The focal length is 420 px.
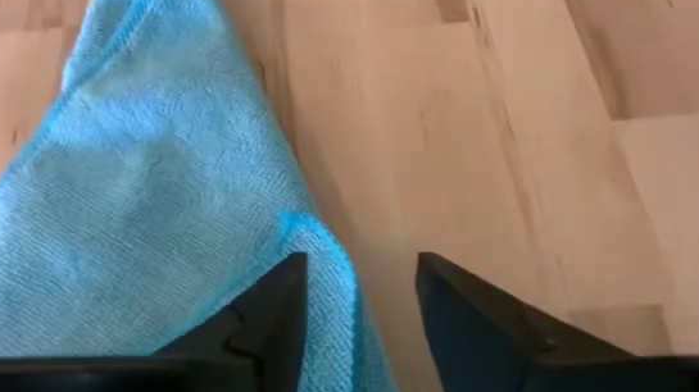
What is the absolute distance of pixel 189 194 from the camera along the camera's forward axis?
0.15m

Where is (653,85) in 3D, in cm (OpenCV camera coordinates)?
(12.3, -4.5, 17.2)

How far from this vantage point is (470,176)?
0.513 feet

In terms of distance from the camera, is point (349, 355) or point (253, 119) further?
point (253, 119)

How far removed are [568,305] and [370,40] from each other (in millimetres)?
129

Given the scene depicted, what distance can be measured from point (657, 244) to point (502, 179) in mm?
56

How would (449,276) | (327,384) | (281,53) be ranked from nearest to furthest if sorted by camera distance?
(449,276)
(327,384)
(281,53)

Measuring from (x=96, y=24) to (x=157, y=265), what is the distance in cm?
11.4

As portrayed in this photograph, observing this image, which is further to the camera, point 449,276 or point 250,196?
point 250,196

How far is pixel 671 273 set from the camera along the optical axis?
0.14 meters

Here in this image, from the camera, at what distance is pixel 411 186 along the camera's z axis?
0.15 m

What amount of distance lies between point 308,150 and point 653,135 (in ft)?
0.43

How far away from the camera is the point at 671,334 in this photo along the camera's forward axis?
0.443 ft

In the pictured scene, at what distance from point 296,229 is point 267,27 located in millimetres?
99

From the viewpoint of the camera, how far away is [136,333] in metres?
0.13

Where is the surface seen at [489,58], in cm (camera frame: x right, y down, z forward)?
(5.9, -5.8, 17.8)

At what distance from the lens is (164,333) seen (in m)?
0.13

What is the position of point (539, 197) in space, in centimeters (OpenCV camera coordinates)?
(6.9, 0.1, 15.3)

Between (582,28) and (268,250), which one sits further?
(582,28)

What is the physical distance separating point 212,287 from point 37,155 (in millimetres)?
90

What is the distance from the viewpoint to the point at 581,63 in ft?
0.58

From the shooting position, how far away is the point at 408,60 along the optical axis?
6.97 inches

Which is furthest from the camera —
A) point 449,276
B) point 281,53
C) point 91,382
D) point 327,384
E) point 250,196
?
point 281,53
